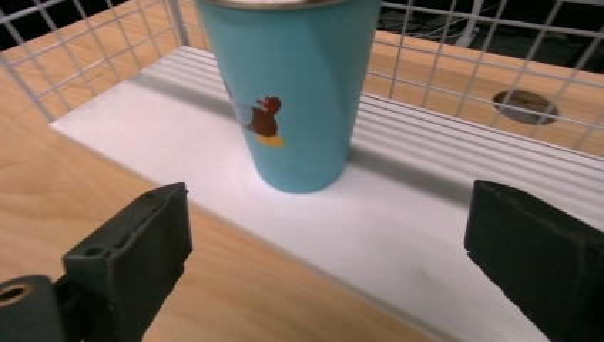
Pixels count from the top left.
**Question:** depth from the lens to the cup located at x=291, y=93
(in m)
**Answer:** 0.140 m

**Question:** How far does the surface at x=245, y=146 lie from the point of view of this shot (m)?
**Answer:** 0.243 m

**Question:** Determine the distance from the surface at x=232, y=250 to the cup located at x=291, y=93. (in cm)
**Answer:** 10.3 cm

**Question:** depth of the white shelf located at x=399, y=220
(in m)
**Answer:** 0.190 m

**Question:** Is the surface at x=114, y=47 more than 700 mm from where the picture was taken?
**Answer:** no

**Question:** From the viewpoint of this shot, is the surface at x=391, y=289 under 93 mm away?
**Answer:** no

